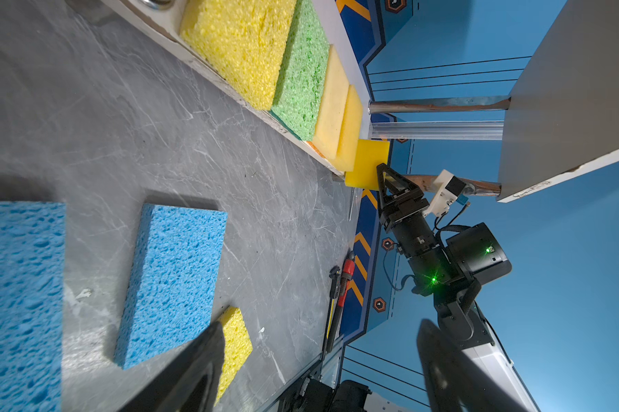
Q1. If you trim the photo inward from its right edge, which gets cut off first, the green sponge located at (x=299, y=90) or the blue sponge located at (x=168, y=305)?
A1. The green sponge.

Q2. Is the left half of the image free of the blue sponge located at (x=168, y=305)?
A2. No.

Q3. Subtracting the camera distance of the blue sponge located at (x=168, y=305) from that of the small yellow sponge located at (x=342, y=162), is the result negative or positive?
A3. Positive.

